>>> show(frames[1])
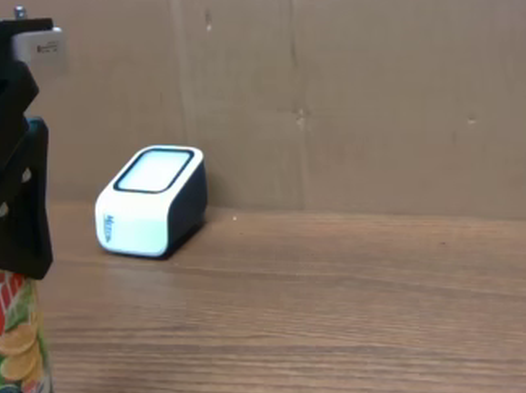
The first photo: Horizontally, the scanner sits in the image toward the left.
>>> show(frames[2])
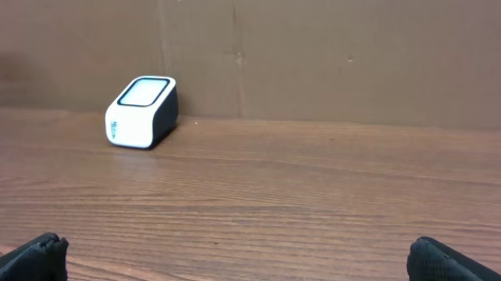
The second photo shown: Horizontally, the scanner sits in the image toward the left.
